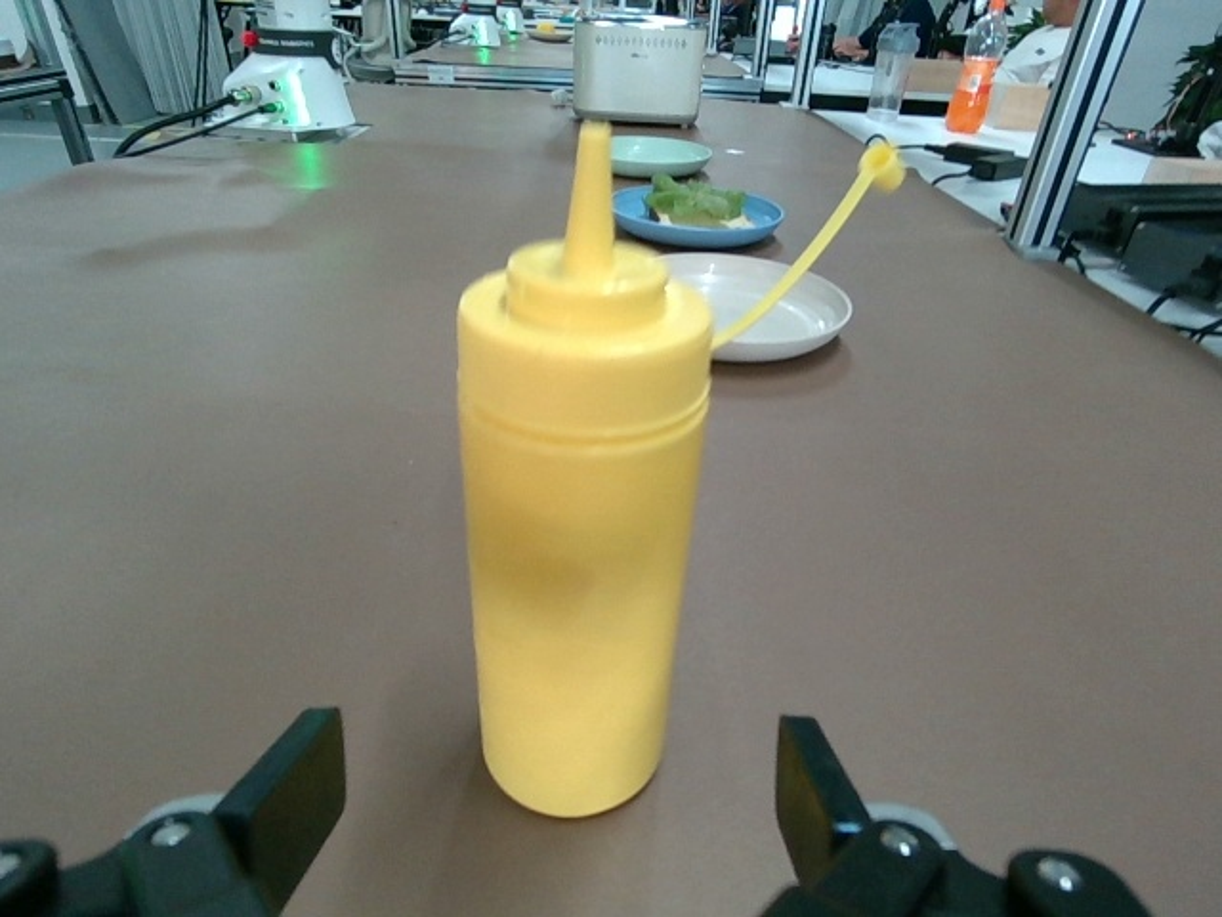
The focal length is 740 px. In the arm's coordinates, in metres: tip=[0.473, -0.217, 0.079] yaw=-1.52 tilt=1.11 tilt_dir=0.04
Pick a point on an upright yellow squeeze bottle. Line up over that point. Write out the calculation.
Upright yellow squeeze bottle: pixel (581, 554)
Spot straight below the gripper: below the picture
Error right in the picture ≈ 0.002 m
Error up in the picture ≈ 0.030 m
Picture right, in the arm's axes = (cos(yaw), sin(yaw)) = (cos(-1.52), sin(-1.52)) = (0.051, -0.999)
Picture up, in the arm's axes = (-sin(yaw), cos(yaw)) = (0.999, 0.051)
Move = error right × picture right + error up × picture up = 0.002 × (0.051, -0.999) + 0.030 × (0.999, 0.051) = (0.030, 0.000) m
New position = tip + move = (0.473, -0.217) + (0.030, 0.000) = (0.503, -0.217) m
Length of the move = √(0.030² + 0.000²) = 0.030 m
Lined up before moving (within 0.02 m)? 0.030 ≥ 0.02, so no
